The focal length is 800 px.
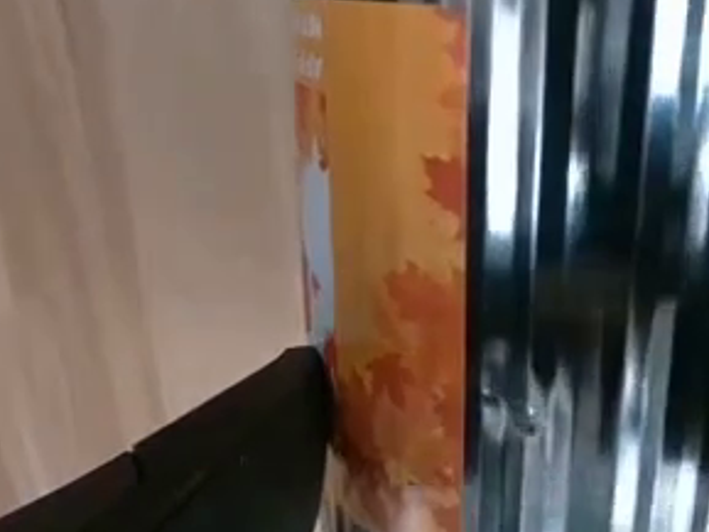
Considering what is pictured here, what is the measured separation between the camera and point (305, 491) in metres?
0.096

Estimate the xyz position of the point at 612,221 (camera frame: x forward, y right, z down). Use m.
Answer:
(0.074, 0.025, -0.004)

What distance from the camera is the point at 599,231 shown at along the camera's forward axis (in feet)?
0.244

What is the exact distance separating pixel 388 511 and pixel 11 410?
0.139m

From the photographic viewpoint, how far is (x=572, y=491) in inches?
3.33

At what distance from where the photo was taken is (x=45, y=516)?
0.223ft

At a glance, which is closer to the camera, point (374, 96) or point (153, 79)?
point (374, 96)

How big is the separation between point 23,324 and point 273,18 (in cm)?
9.6

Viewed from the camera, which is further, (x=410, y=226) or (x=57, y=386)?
(x=57, y=386)

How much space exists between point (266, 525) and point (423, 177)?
1.54 inches

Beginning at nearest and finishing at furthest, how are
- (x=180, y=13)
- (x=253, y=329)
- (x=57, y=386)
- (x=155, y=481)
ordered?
(x=155, y=481), (x=180, y=13), (x=253, y=329), (x=57, y=386)

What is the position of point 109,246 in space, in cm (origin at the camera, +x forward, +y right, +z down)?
(17.8, -5.0, -0.4)

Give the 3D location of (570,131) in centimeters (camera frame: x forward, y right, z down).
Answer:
(7.1, 2.0, -1.3)

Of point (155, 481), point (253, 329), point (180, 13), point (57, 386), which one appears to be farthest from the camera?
point (57, 386)

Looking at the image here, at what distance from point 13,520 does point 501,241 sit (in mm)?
47

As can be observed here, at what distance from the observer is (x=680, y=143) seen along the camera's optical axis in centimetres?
7.1

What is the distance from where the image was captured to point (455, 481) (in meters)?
0.089

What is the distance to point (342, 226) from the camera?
0.090m

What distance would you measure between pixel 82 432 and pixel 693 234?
165 mm

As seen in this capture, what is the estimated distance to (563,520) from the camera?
0.086 meters

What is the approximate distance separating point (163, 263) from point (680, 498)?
12.0 centimetres

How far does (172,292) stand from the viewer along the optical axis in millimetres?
177
